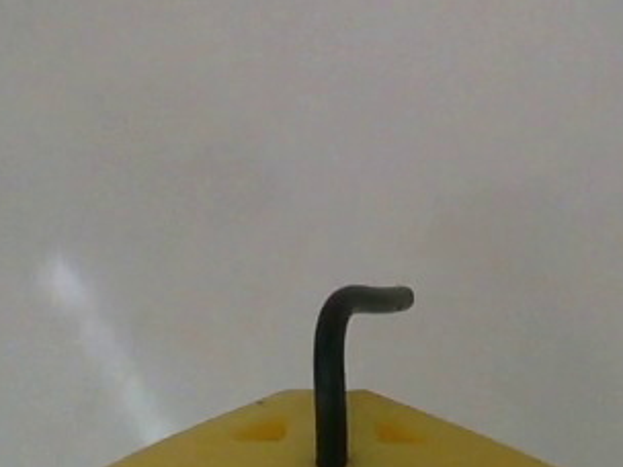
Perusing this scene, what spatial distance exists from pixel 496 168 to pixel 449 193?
1.1 cm

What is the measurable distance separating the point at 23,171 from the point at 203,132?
0.05 metres

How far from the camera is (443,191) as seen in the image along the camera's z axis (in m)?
0.17

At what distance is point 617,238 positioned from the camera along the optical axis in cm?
16.4

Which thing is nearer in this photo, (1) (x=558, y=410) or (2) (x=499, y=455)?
(2) (x=499, y=455)

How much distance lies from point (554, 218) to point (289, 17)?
0.07 meters

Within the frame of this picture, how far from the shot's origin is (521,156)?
0.17m

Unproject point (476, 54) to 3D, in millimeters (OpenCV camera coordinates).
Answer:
(36, -39, 170)

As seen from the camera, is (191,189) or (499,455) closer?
(499,455)

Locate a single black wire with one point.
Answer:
[333, 359]

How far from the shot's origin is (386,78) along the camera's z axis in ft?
0.57

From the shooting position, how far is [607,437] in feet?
0.54

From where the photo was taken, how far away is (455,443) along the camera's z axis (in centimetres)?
8.0

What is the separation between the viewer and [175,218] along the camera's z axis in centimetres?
18.5

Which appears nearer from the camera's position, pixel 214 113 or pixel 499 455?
pixel 499 455

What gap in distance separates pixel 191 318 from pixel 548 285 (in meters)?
0.08

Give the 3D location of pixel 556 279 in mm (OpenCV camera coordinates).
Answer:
(50, 9, 167)

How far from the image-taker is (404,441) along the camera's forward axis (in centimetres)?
8.1
